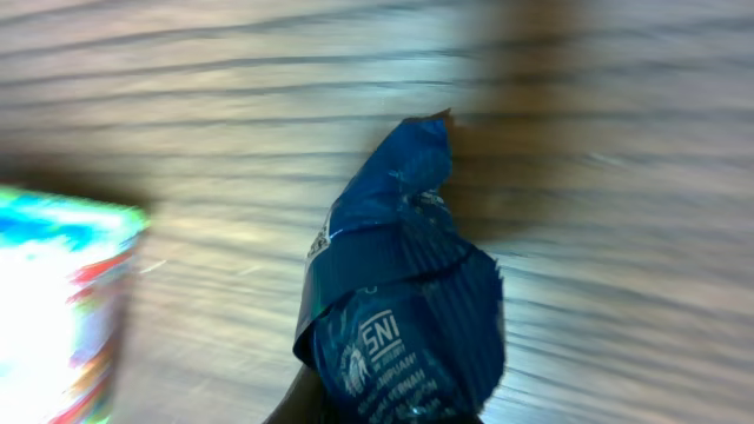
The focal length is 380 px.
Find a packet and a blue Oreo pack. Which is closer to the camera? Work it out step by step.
Packet: at (66, 234), depth ≈ 11.1 cm
Blue Oreo pack: at (398, 331), depth ≈ 5.8 cm
Compare the depths: 5.8 < 11.1
Answer: blue Oreo pack
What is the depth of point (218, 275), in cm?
12.9
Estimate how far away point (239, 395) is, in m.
0.159
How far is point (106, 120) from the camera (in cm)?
11.1
